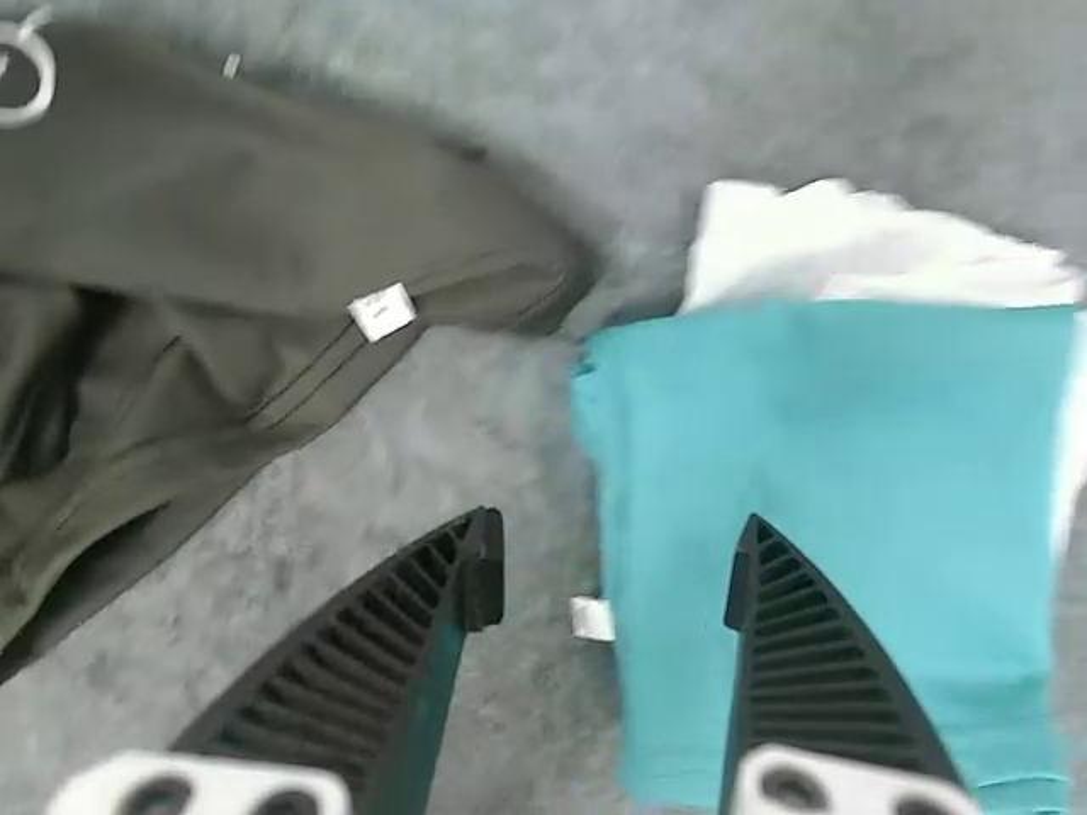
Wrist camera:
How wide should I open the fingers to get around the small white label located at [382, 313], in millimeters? Around 18 millimeters
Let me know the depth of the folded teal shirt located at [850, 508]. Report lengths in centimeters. Around 24 centimeters
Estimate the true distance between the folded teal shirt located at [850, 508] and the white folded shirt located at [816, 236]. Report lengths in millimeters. Around 87 millimeters
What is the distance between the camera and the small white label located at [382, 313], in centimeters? Around 24 centimeters
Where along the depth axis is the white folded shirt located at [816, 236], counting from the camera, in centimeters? Around 25 centimeters
